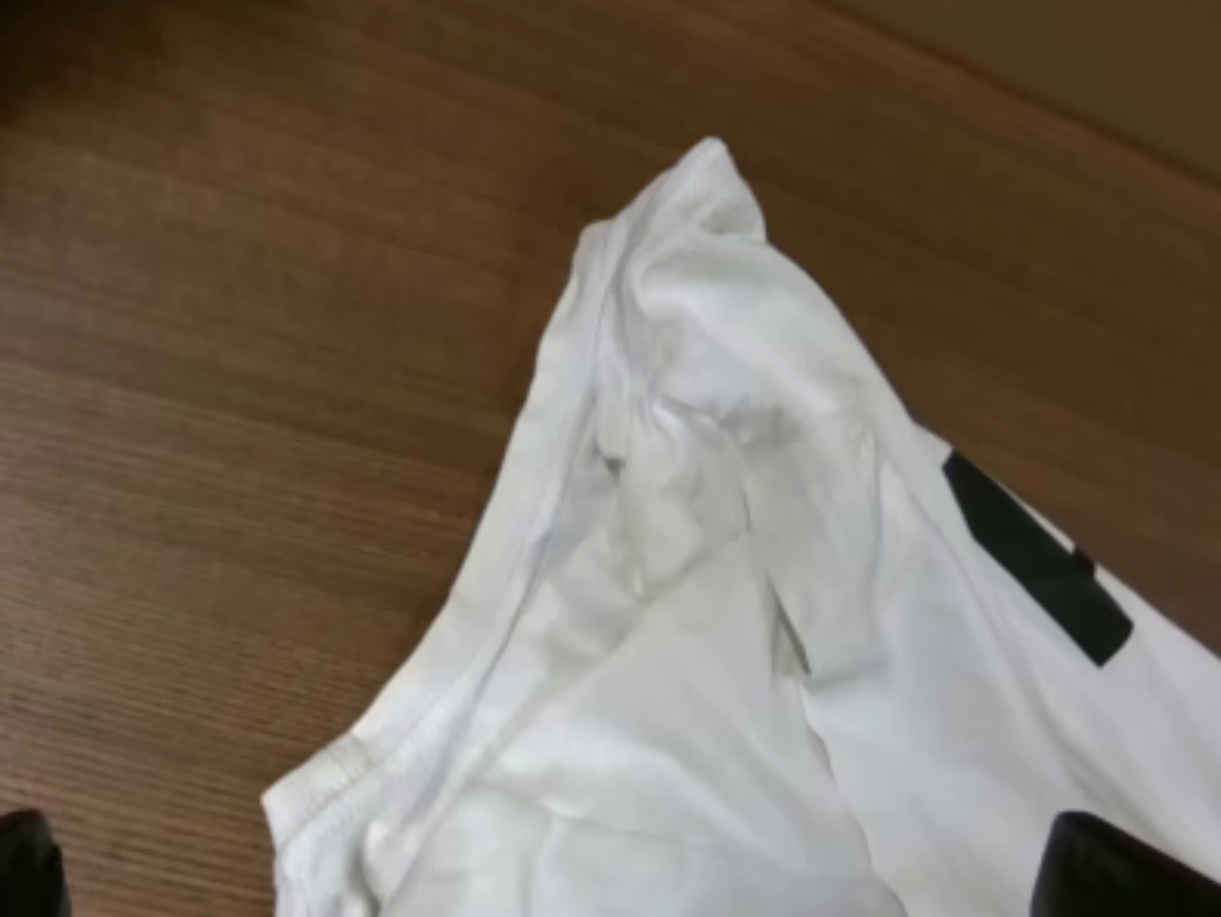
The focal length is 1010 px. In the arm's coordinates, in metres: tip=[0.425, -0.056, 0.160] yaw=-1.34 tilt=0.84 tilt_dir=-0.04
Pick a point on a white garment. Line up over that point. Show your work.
White garment: at (664, 828)
Going straight down, the gripper lands at: (357, 862)
Error right in the image ~ 0.079 m
Error up in the image ~ 0.009 m
Image right, in the arm's axes = (cos(yaw), sin(yaw)) = (cos(-1.34), sin(-1.34)) = (0.229, -0.973)
Image up, in the arm's axes = (-sin(yaw), cos(yaw)) = (0.973, 0.229)
Move = error right * image right + error up * image up = 0.079 * (0.229, -0.973) + 0.009 * (0.973, 0.229) = (0.027, -0.075) m
Goal = tip + move = (0.425, -0.056) + (0.027, -0.075) = (0.452, -0.131) m
Distance to move = sqrt(0.027**2 + (-0.075)**2) = 0.080 m
Lined up to begin with (within 0.02 m)? 0.080 >= 0.02, so no
